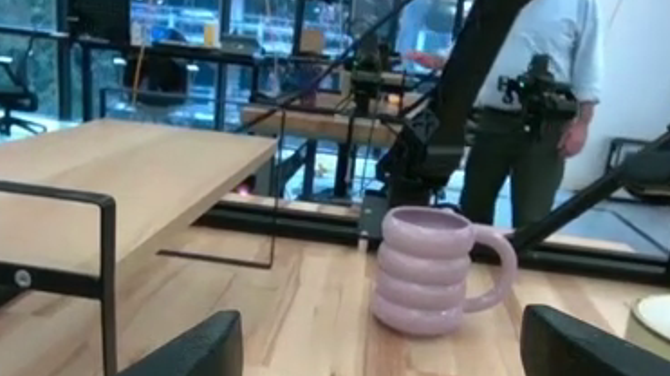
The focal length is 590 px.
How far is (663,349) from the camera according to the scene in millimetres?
321

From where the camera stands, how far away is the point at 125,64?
3585mm

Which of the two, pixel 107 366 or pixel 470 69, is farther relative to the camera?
pixel 470 69

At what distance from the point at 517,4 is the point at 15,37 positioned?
4.381 metres

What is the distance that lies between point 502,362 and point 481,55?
13.29 inches

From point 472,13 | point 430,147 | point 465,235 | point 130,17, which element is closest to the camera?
point 465,235

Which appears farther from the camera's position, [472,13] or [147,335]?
[472,13]

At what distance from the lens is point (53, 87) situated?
4185 mm

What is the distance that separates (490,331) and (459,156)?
23.7cm

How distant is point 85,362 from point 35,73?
14.142 ft

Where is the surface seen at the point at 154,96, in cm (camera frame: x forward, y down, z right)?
(356.4, -54.6, -109.3)

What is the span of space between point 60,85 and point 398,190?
3741 mm

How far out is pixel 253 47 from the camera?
3.530 metres

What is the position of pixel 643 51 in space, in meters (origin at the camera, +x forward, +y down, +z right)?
(4.113, -0.931, 2.121)

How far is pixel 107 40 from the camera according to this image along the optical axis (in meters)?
3.555

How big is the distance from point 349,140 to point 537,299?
1.576m

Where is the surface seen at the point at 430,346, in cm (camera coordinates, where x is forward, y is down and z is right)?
(52.5, 14.4, 8.7)

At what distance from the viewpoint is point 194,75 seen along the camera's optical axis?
11.722 feet

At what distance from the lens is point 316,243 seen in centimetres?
77.1

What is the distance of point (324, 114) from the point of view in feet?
7.583

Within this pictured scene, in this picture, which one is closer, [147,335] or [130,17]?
[147,335]

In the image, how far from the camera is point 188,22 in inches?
162.18

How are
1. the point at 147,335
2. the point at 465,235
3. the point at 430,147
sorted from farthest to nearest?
1. the point at 430,147
2. the point at 465,235
3. the point at 147,335
